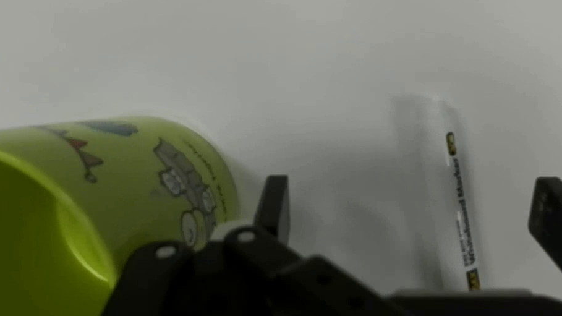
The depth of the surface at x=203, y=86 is 19.9cm.
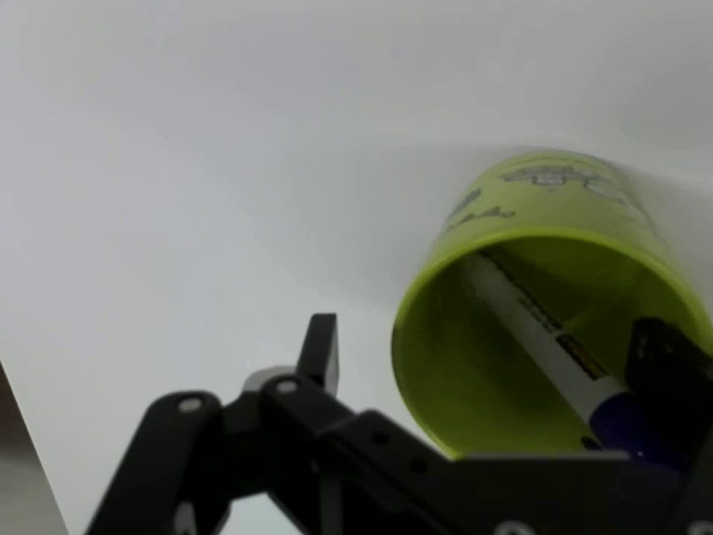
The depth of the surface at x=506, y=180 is 18.3cm.
